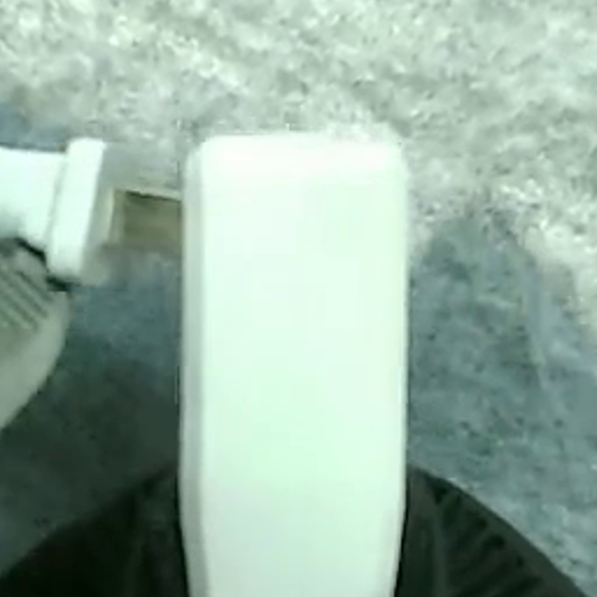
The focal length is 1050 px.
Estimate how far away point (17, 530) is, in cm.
17.1
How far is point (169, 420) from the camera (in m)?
0.167
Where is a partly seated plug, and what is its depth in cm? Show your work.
Position in the image: (297, 218)
Edge pixels: (183, 418), (405, 420)
Size in pixels = sqrt((405 - 183)**2 + (420 - 418)**2) = 222 px
Actual size ~ 2.2 cm
Depth = focal length * actual size / size in pixels = 1050 * 2.2 / 222 = 10.4 cm
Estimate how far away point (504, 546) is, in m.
0.104
